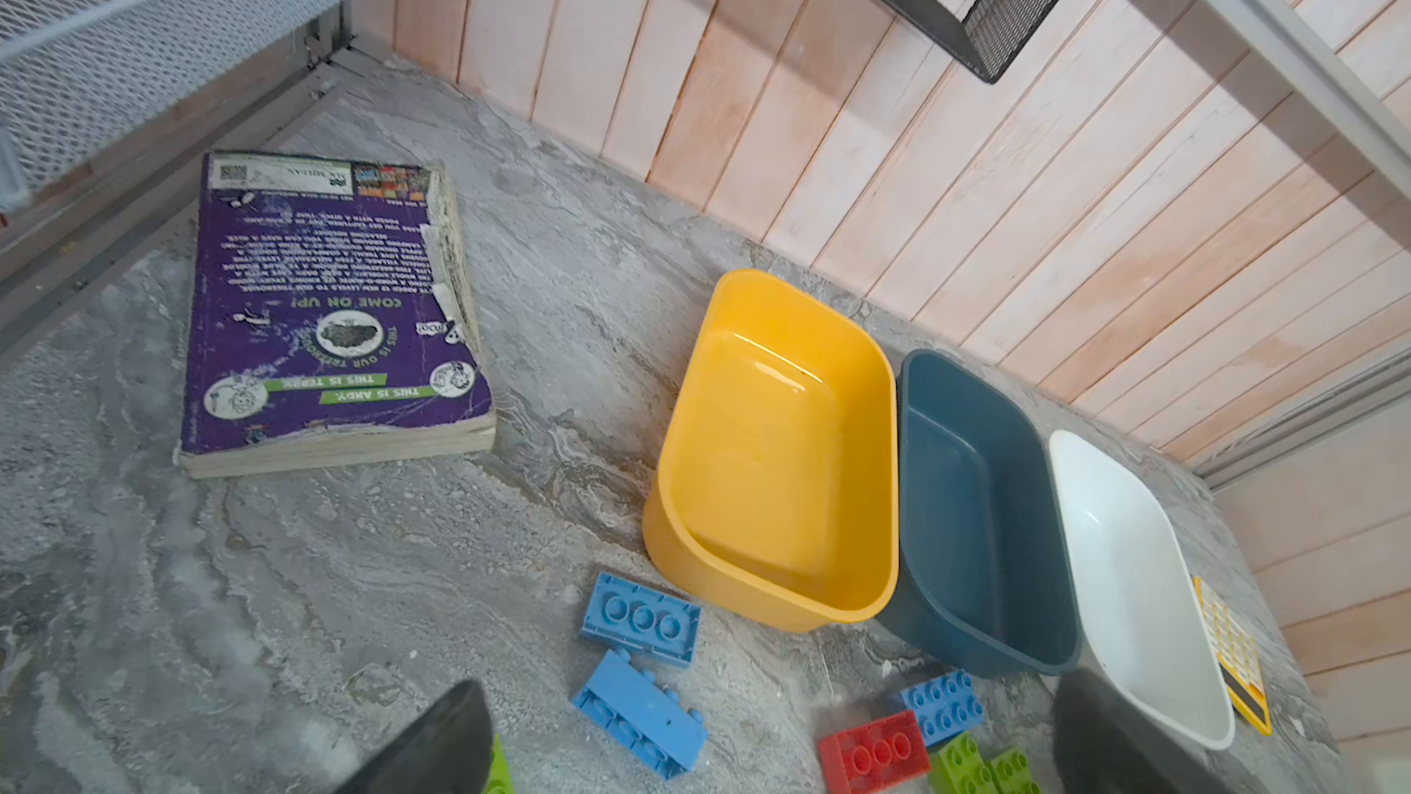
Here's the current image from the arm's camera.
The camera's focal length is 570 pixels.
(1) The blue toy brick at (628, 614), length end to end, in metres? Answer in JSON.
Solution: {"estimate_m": 0.064}
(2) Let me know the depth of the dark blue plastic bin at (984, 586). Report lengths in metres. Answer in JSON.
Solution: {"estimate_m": 0.480}
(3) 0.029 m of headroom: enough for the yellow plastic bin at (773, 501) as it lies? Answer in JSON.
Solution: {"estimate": false}
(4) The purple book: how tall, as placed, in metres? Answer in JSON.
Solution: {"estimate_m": 0.035}
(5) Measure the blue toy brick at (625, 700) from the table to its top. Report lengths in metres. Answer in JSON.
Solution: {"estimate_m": 0.032}
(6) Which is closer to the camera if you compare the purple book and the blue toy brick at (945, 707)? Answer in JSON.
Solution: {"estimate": "purple book"}
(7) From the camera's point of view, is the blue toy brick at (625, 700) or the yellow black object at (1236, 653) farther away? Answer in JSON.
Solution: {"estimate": "yellow black object"}
